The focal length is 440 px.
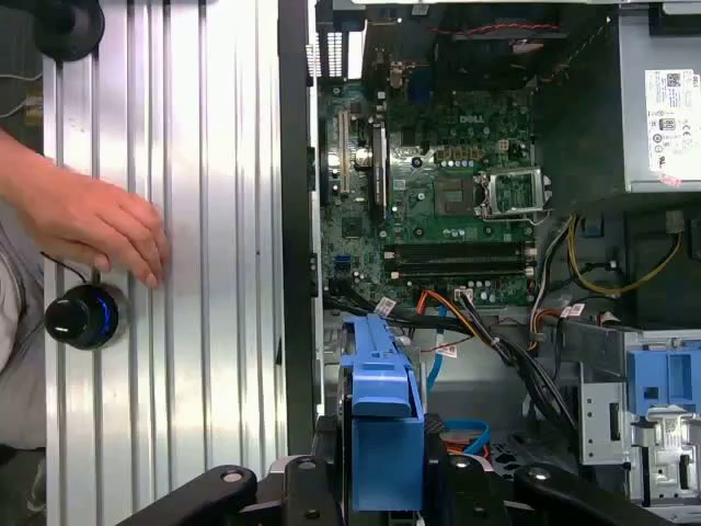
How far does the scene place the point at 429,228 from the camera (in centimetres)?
46.5

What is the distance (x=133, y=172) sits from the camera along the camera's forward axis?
0.479m

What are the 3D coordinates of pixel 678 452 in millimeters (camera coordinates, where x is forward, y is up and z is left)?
(321, -137, -247)

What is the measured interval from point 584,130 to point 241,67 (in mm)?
360

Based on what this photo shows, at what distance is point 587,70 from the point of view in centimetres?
37.4

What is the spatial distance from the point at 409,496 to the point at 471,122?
424 mm

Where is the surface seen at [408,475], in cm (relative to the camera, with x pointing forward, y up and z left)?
(12.6, -6.0, -1.8)

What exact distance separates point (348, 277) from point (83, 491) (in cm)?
37.5

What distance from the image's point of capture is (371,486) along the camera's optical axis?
126mm

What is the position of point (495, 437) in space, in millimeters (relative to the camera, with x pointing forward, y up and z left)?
(475, -187, -162)

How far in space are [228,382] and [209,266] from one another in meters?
0.129

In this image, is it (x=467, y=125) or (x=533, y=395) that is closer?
(x=533, y=395)

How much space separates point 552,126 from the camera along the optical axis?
0.438 meters

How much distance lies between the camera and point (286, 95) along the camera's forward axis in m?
0.306

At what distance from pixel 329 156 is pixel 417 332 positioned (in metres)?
0.204

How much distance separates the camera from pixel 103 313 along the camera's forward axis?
0.441 metres

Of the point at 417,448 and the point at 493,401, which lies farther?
the point at 493,401

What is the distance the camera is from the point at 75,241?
1.366 feet

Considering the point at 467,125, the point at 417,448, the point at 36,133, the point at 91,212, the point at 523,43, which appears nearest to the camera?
the point at 417,448

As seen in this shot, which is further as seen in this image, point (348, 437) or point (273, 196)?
point (273, 196)

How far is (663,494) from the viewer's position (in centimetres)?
32.1

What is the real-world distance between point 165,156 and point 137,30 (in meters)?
0.147

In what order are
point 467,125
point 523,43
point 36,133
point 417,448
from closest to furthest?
point 417,448 < point 523,43 < point 467,125 < point 36,133
